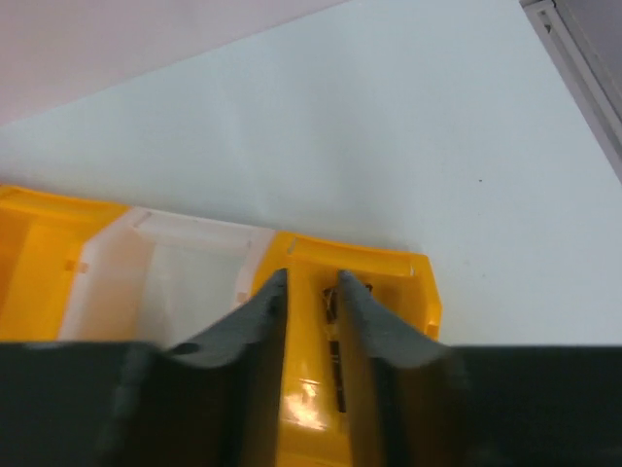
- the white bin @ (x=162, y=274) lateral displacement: Left by 12.9 centimeters
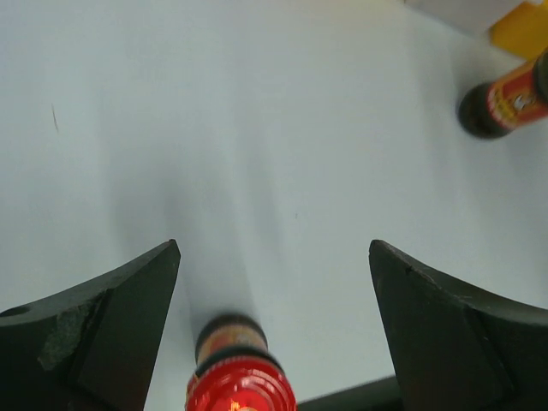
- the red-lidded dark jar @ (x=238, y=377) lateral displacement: Left by 2.0 centimeters
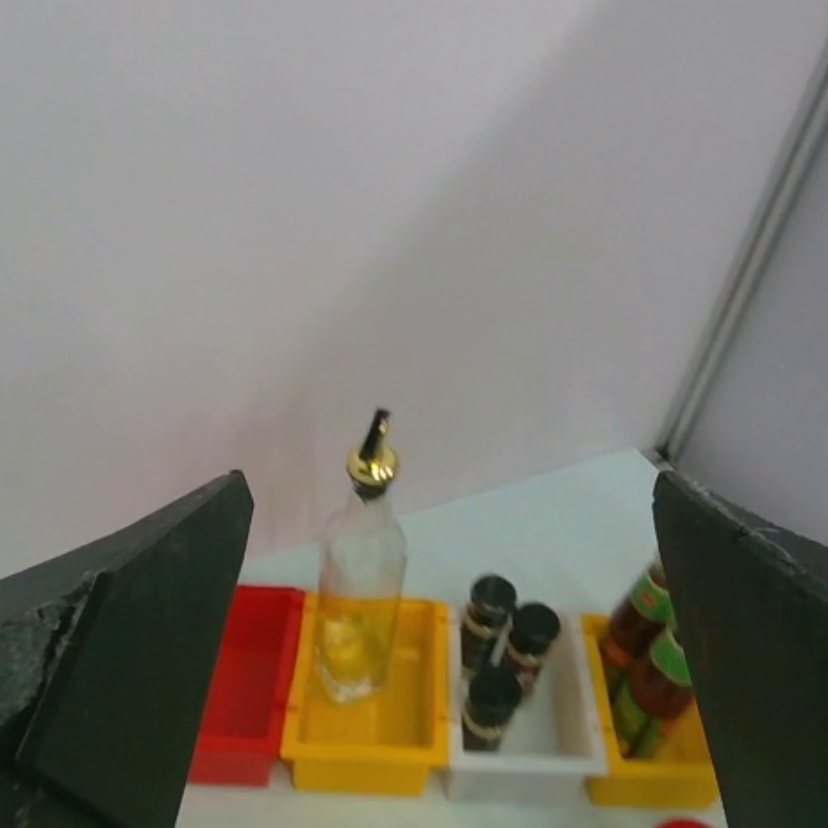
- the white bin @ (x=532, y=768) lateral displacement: Right by 5.7 centimeters
